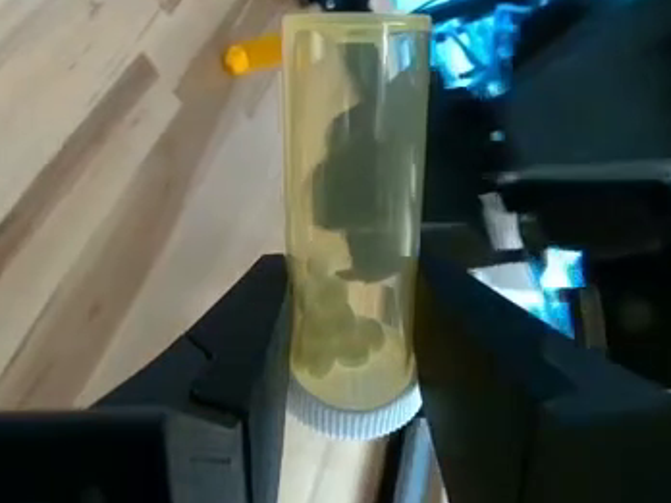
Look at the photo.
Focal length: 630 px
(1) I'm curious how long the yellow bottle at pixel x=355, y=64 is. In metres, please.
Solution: approx. 0.065 m
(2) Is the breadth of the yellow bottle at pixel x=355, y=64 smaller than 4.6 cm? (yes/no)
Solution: yes
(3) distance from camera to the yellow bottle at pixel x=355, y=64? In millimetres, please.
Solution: approx. 92 mm
